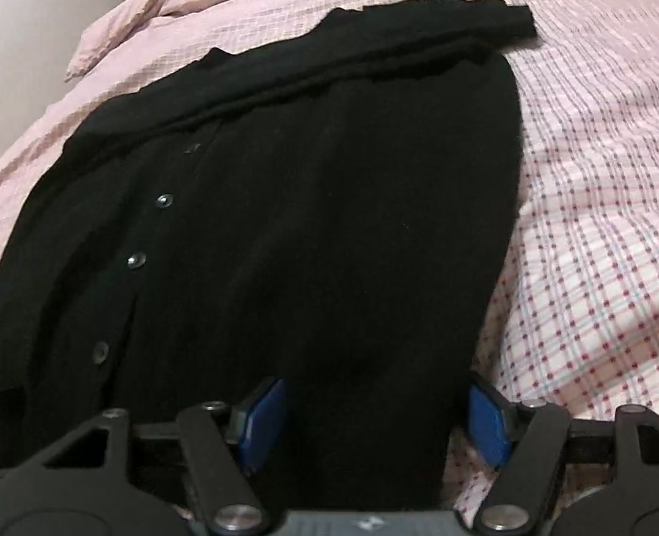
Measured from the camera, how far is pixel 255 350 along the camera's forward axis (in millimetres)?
168

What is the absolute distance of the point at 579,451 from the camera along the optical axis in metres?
0.081

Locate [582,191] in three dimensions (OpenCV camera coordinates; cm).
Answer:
(10.6, -3.3, 16.9)

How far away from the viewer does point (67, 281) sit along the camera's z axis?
0.252m

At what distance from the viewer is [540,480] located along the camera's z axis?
62 mm

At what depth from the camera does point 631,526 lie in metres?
0.044

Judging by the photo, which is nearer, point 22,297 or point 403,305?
point 403,305

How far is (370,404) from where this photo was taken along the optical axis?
5.43 inches

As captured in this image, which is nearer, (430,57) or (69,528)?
(69,528)

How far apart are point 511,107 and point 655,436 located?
19.8cm

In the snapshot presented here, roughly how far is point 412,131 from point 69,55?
2.660 metres

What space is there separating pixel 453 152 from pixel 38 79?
8.161ft

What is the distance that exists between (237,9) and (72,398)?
75.2 cm

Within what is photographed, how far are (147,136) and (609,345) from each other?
0.354 m

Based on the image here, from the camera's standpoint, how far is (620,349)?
0.413ft

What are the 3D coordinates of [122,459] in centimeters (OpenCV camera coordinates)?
(-3.7, 3.3, 7.0)

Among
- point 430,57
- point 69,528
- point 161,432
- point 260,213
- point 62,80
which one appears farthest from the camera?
point 62,80

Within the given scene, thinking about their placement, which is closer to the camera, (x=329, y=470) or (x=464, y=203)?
(x=329, y=470)

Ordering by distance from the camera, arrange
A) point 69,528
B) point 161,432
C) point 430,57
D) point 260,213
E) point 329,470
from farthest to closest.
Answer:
point 430,57 > point 260,213 > point 329,470 > point 161,432 > point 69,528

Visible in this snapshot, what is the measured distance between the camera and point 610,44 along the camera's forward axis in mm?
248

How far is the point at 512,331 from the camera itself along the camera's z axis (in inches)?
6.08

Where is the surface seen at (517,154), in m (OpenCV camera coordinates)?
(0.087, -0.054, 0.197)
